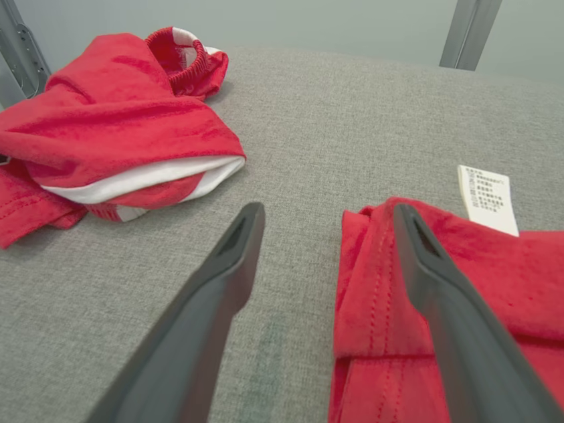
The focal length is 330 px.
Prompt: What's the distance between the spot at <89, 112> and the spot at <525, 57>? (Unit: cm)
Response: 71.4

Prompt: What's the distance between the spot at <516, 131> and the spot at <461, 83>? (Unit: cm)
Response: 9.1

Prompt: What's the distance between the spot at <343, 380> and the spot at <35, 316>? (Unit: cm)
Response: 13.7

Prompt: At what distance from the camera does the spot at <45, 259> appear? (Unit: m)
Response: 0.174

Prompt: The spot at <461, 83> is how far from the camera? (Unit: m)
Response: 0.293

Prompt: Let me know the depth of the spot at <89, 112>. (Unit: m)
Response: 0.173

